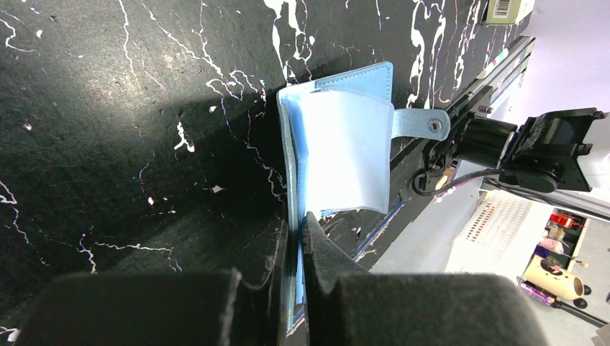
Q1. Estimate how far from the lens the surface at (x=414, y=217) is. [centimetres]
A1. 42.9 cm.

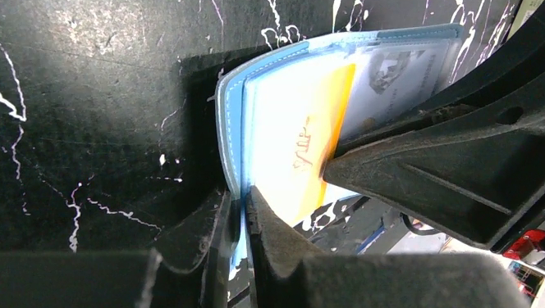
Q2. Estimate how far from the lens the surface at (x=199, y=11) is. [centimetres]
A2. 10.6 cm.

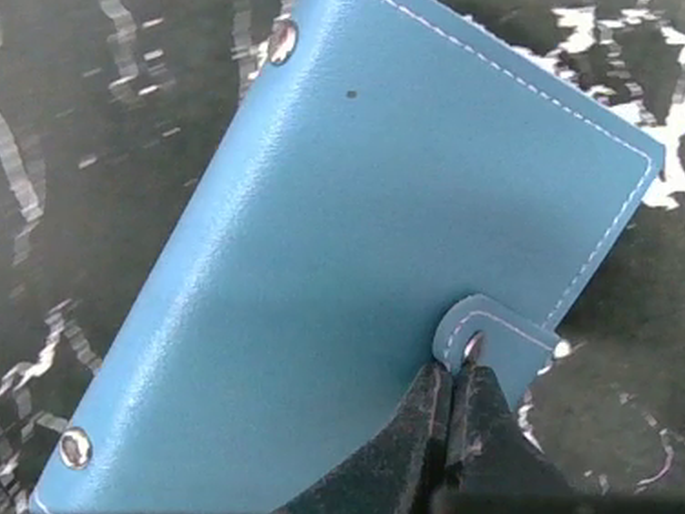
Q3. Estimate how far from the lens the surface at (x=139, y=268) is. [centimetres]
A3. 23.5 cm.

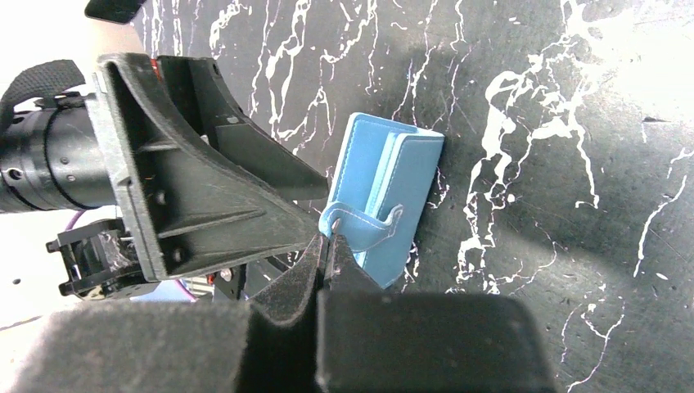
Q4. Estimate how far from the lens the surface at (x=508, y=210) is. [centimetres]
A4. 21.7 cm.

